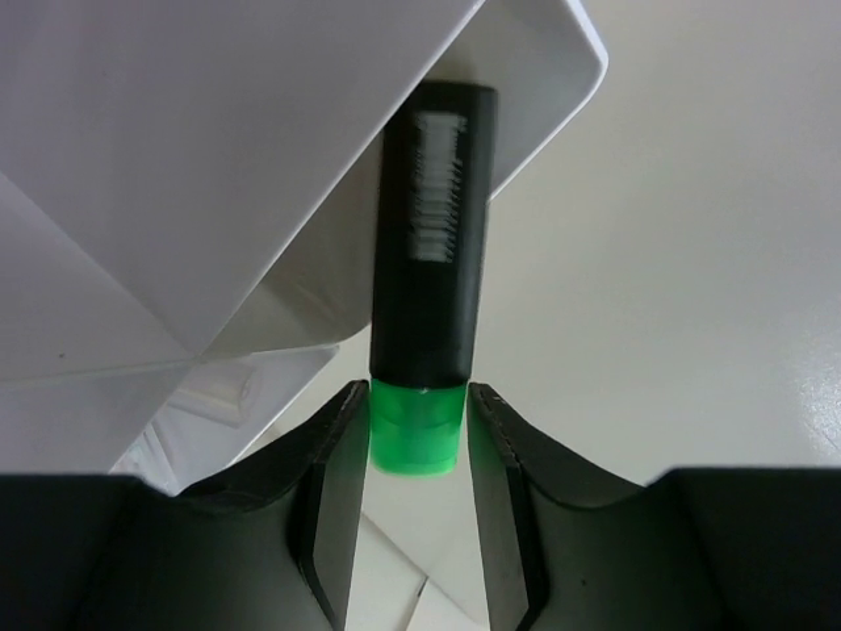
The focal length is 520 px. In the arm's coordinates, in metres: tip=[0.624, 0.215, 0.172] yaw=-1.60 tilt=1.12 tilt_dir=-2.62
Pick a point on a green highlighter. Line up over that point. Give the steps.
Green highlighter: at (426, 238)
Going straight down, the gripper lands at: (343, 321)
Error right in the picture ≈ 0.033 m
Error up in the picture ≈ 0.028 m
Picture right, in the arm's axes = (cos(yaw), sin(yaw)) = (cos(-1.60), sin(-1.60)) = (-0.029, -1.000)
Picture up, in the arm's axes = (-sin(yaw), cos(yaw)) = (1.000, -0.029)
Move = error right × picture right + error up × picture up = 0.033 × (-0.029, -1.000) + 0.028 × (1.000, -0.029) = (0.027, -0.034) m
Goal = tip + move = (0.624, 0.215) + (0.027, -0.034) = (0.651, 0.181) m
Length of the move = √(0.027² + (-0.034)²) = 0.043 m
Already lined up (within 0.02 m)? 0.043 ≥ 0.02, so no
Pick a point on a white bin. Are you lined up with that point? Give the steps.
White bin: at (196, 132)
Going straight down, the gripper lands at: (343, 321)
Error right in the picture ≈ 0.020 m, ignoring height (the point only appears left of the landing spot because of the viewpoint)
Error up in the picture ≈ 0.055 m
Picture right, in the arm's axes = (cos(yaw), sin(yaw)) = (cos(-1.60), sin(-1.60)) = (-0.029, -1.000)
Picture up, in the arm's axes = (-sin(yaw), cos(yaw)) = (1.000, -0.029)
Move = error right × picture right + error up × picture up = 0.020 × (-0.029, -1.000) + 0.055 × (1.000, -0.029) = (0.054, -0.022) m
Goal = tip + move = (0.624, 0.215) + (0.054, -0.022) = (0.678, 0.193) m
Length of the move = √(0.054² + (-0.022)²) = 0.058 m
Lined up (within 0.02 m)? 0.058 ≥ 0.02, so no
